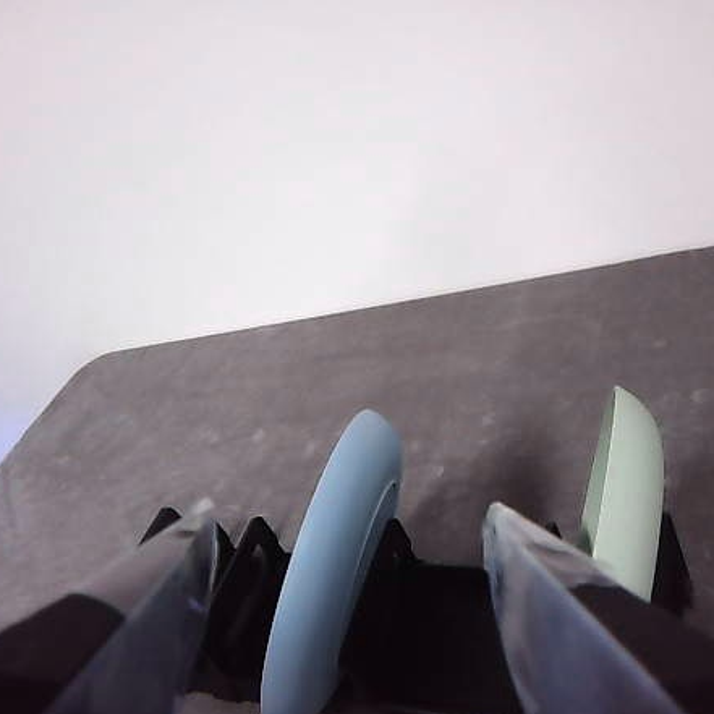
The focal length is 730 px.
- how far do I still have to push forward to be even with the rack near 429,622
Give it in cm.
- 29.6 centimetres
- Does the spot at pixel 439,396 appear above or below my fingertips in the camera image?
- above
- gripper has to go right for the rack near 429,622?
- yep
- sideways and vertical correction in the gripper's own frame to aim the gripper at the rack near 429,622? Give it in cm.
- 5.4 centimetres right, then 26.2 centimetres down
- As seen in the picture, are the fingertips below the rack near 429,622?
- nope
